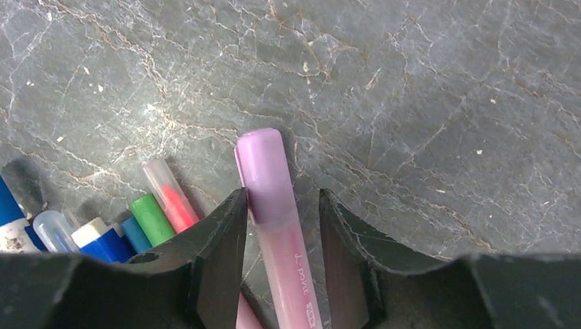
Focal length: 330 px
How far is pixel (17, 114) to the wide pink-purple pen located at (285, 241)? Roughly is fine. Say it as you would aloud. fifteen centimetres
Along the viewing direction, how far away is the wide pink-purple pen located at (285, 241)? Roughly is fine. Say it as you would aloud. fifteen centimetres
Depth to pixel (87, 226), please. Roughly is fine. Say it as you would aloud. fourteen centimetres
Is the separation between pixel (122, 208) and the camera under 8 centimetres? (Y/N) N
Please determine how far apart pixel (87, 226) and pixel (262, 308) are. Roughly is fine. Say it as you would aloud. nine centimetres
